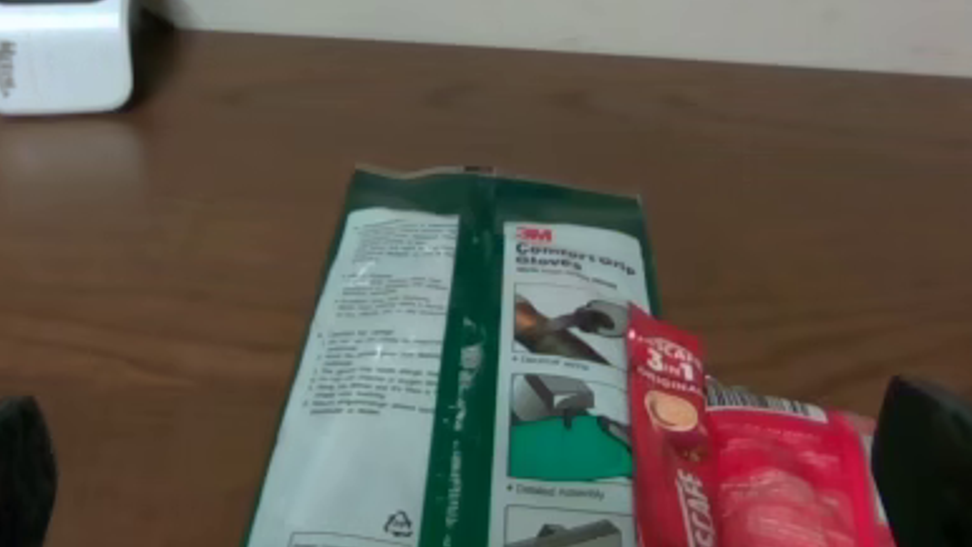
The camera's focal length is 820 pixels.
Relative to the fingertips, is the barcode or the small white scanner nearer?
the barcode
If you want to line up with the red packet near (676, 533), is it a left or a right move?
right
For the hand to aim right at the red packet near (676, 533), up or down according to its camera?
down
